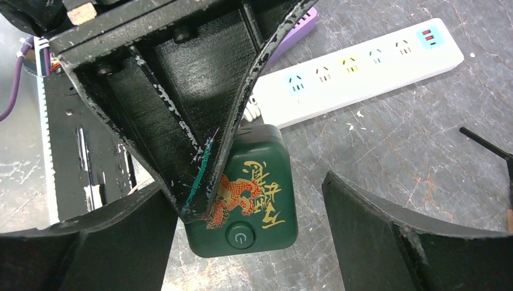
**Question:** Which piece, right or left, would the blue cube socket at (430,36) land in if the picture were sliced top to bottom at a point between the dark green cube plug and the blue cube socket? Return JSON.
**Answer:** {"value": "right"}

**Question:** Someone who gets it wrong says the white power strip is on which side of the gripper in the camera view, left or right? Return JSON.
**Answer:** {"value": "left"}

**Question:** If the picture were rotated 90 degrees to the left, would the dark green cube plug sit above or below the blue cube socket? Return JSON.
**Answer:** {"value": "below"}

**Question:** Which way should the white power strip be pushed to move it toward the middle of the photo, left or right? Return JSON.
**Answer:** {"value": "left"}

